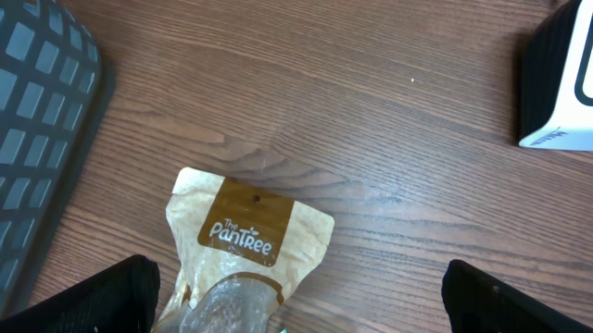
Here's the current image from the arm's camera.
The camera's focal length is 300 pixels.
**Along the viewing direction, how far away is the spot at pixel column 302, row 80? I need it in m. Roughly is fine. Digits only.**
0.31

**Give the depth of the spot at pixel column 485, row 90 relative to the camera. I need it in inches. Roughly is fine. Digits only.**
12

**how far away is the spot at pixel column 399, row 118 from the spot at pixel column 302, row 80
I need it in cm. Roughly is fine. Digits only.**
11

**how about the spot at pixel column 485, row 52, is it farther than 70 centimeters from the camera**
No.

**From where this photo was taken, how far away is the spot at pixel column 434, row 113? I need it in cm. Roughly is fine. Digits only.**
30

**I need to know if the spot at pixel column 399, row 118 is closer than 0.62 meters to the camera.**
Yes.

